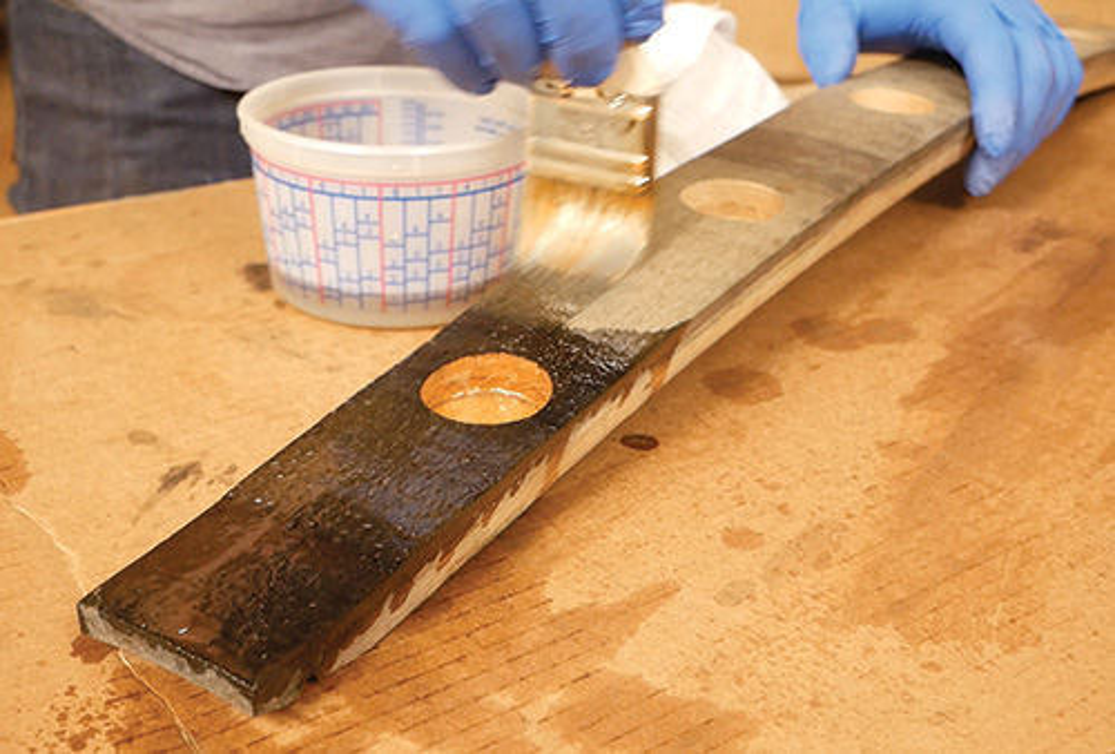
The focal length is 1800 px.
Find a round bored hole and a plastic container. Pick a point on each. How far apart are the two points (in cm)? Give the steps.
Round bored hole: pixel (487, 389), depth ≈ 61.1 cm
Plastic container: pixel (384, 190), depth ≈ 66.5 cm
Gap in the image plane ≈ 8.3 cm
Depth gap = 66.5 − 61.1 = 5.4 cm
Total distance = √(gap in the image plane² + depth gap²) = √(8.3² + 5.4²) = 9.9 cm
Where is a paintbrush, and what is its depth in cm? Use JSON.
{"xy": [589, 172], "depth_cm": 65.3}
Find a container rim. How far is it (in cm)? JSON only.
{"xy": [373, 85], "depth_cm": 73.7}
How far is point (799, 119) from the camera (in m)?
0.772
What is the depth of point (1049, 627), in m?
0.555
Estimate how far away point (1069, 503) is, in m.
0.605
